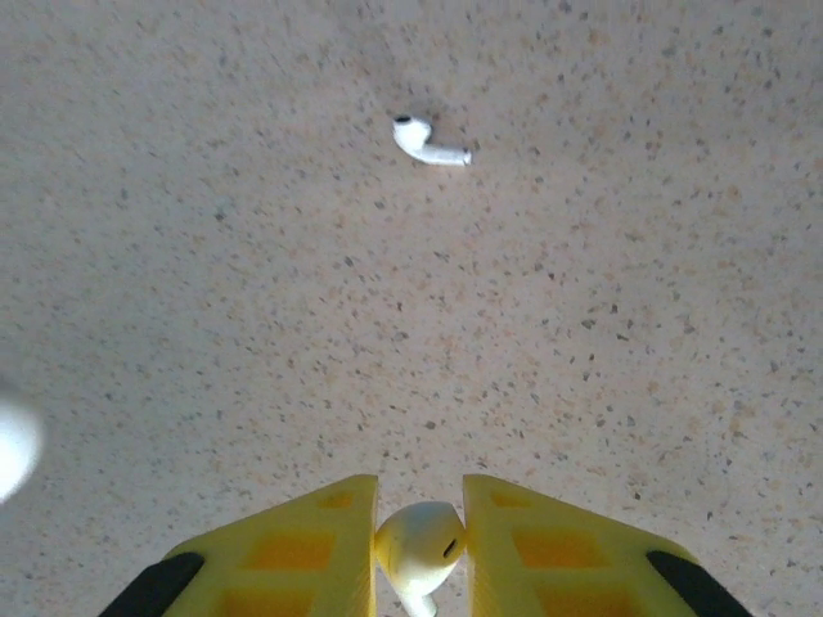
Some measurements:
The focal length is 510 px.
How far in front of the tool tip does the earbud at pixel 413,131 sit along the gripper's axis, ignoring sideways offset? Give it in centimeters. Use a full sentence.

The gripper's remaining advance to be level with the earbud at pixel 413,131 is 12.9 cm.

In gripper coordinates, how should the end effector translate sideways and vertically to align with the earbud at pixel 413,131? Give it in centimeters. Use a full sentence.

The alignment correction needed for the earbud at pixel 413,131 in the tool frame is 0.2 cm left and 5.0 cm up.

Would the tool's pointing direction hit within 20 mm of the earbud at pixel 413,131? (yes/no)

No

